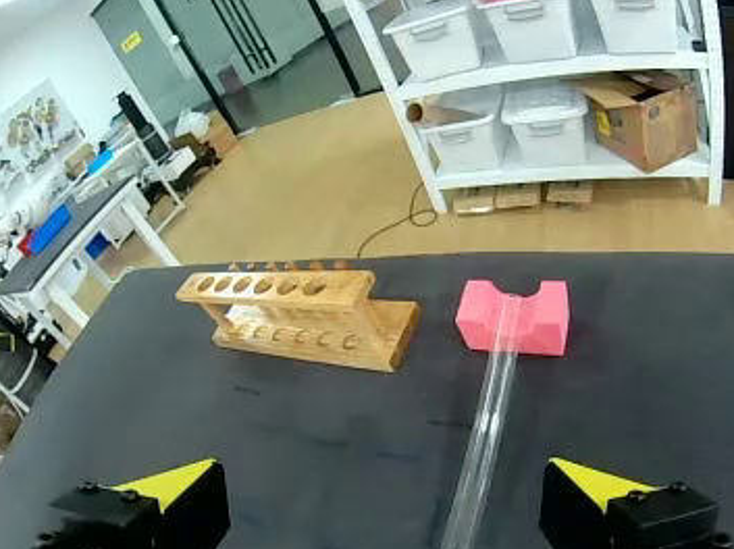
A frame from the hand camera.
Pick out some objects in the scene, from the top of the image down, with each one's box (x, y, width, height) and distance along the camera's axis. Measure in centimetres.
white metal shelf: [399, 29, 310, 71], 109.0 cm
brown cardboard box: [578, 73, 121, 100], 113.9 cm
white plastic storage bin: [501, 83, 87, 85], 133.9 cm
white plastic storage bin: [422, 87, 85, 86], 153.3 cm
white metal shelf: [435, 141, 276, 48], 138.4 cm
brown cardboard box: [545, 181, 48, 25], 155.0 cm
wooden test tube rack: [177, 270, 243, 102], 41.9 cm
pink foam block: [455, 279, 115, 77], 30.2 cm

